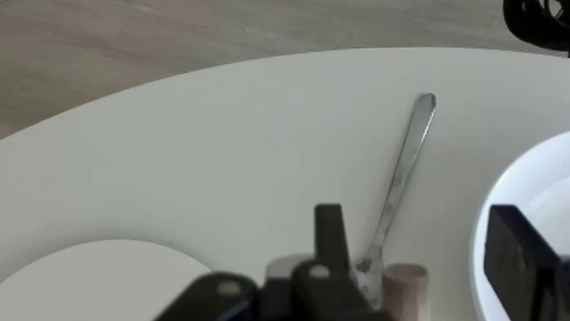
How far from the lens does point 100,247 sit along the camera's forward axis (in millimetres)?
390

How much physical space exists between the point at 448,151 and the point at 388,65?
80 millimetres

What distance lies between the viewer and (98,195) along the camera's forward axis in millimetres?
416

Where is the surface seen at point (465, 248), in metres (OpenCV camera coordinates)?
(0.114, 0.056, 0.373)

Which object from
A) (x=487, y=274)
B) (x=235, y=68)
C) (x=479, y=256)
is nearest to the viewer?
(x=487, y=274)

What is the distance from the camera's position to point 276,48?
4.288 feet

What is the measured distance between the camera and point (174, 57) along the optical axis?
51.98 inches

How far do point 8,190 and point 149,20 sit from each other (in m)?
1.010

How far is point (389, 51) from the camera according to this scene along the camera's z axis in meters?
0.441

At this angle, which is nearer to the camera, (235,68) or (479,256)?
(479,256)

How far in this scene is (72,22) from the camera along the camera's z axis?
1388 millimetres

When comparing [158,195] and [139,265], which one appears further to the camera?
[158,195]

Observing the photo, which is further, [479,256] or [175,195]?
[175,195]

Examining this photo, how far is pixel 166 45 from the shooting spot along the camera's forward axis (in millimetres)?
1337

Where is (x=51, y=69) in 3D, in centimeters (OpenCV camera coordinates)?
(-51.2, -20.0, 133.7)

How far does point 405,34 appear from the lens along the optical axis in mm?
1294

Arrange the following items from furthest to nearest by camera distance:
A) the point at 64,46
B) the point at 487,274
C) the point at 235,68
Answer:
the point at 64,46 > the point at 235,68 > the point at 487,274

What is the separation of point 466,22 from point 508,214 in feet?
4.039

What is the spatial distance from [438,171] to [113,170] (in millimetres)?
223

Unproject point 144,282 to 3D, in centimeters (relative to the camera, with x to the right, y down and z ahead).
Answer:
(-8.8, 7.6, 37.6)

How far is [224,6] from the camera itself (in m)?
1.370

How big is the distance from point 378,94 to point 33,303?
267 mm

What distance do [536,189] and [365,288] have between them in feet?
0.385
